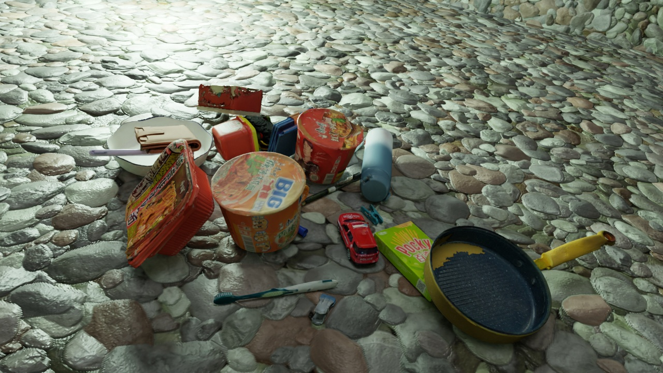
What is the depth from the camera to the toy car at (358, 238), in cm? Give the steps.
Edges: (347, 212), (367, 264)
Actual size across the view ≈ 9.7 cm
Size in pixels = √((367 − 347)² + (264 − 212)²) = 56 px
Focal length ≈ 480 px
Depth = focal length × actual size / size in pixels = 480 × 9.7 / 56 = 83.1 cm
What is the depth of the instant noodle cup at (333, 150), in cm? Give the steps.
Edges: (325, 108), (325, 184)
Actual size across the view ≈ 15.7 cm
Size in pixels = 184 − 108 = 76 px
Depth = focal length × actual size / size in pixels = 480 × 15.7 / 76 = 99.2 cm
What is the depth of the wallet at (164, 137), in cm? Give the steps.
Edges: (137, 142), (198, 139)
Actual size across the view ≈ 11.7 cm
Size in pixels = √((198 − 137)² + (142 − 139)²) = 61 px
Depth = focal length × actual size / size in pixels = 480 × 11.7 / 61 = 92.1 cm
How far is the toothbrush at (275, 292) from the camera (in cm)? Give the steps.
Edges: (213, 299), (338, 284)
Actual size across the view ≈ 19.0 cm
Size in pixels = √((338 − 213)² + (299 − 284)²) = 126 px
Depth = focal length × actual size / size in pixels = 480 × 19.0 / 126 = 72.4 cm
